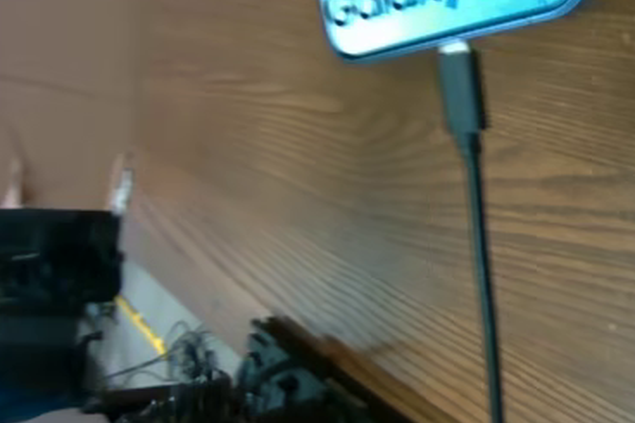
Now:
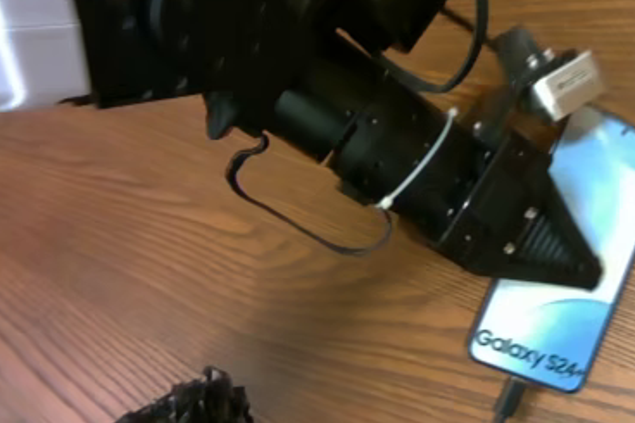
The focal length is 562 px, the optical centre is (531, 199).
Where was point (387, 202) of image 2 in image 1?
hidden
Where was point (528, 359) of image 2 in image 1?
moved
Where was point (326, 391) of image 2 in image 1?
[437, 257]
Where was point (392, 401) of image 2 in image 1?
[499, 262]
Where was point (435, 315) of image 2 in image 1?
[528, 166]
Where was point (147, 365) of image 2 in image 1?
[289, 248]
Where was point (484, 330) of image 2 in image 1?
moved
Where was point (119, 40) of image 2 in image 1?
moved
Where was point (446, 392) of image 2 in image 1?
[551, 248]
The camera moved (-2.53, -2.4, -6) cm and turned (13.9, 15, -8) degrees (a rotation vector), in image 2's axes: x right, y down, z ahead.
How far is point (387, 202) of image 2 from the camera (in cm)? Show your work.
In image 1: hidden, so can't triangulate
Depth by eye ≈ 25.9 cm
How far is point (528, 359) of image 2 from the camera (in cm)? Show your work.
In image 1: it moved, so can't triangulate
Depth by eye ≈ 32.7 cm
